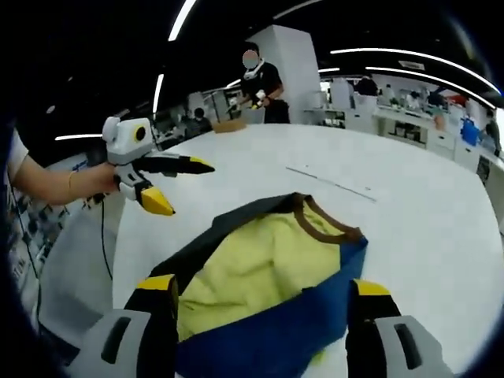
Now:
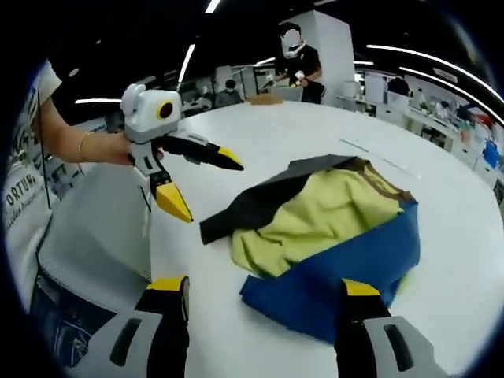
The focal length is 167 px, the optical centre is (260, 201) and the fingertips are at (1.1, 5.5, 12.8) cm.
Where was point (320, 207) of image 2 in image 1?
[230, 275]
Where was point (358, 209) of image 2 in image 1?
[276, 273]
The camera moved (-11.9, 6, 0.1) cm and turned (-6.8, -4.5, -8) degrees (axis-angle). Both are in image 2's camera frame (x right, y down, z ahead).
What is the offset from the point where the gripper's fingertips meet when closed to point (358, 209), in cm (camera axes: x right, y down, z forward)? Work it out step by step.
Match in image 1: (276, 273)
Lens distortion: too large to triangulate
Depth ≈ 22.9 cm
Right of the camera ≈ 15.4 cm
Down from the camera ≈ 1.2 cm
From the fingertips = (right, down, depth) − fingertips = (15.4, 1.2, 22.9) − (1.1, 5.5, 12.8) = (14.3, -4.3, 10.1) cm
Is that point where the fingertips would close? no
